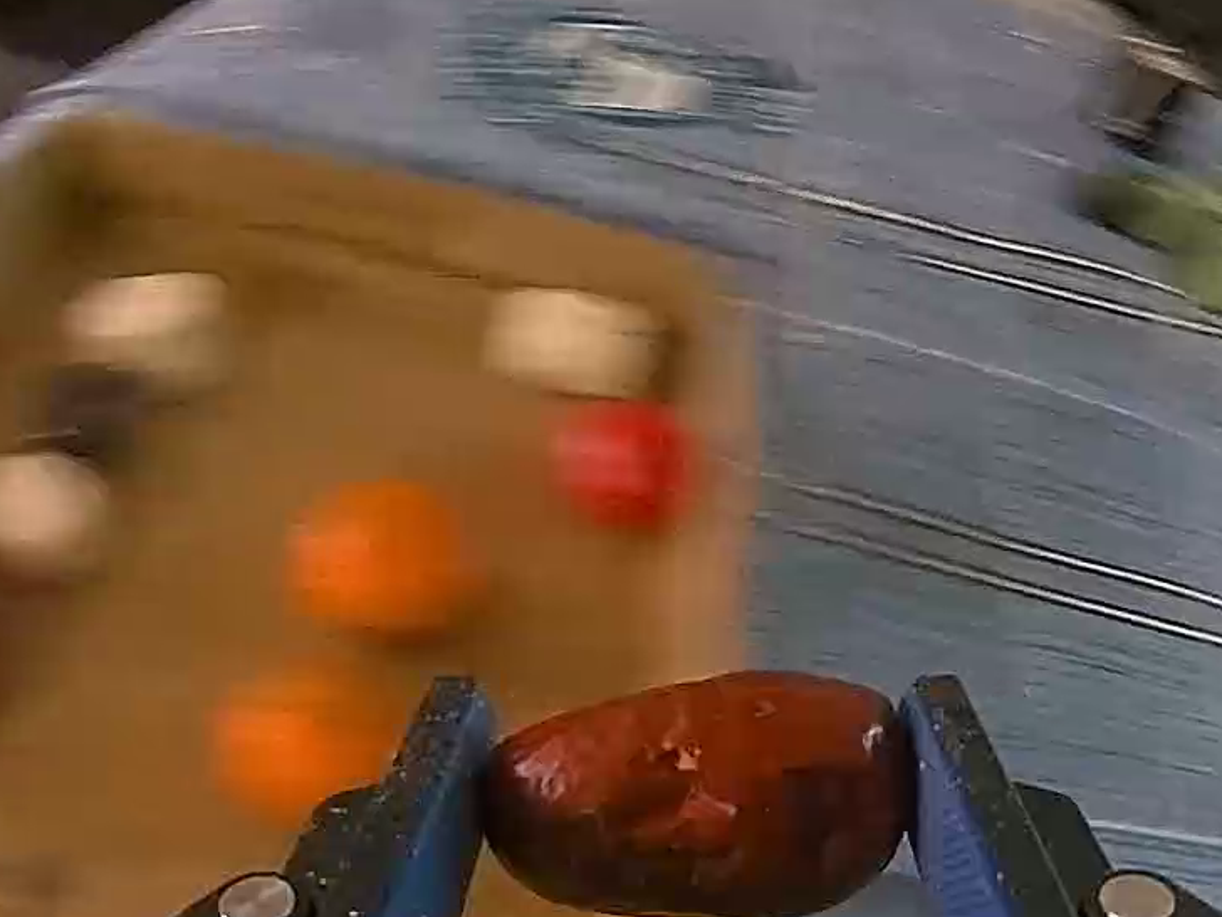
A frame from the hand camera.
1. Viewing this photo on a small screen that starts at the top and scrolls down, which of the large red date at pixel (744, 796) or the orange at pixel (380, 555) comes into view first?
The orange.
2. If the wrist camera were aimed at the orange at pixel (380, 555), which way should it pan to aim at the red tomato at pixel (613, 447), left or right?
Right.
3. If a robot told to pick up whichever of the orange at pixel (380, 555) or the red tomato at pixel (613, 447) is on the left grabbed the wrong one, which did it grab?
The red tomato.
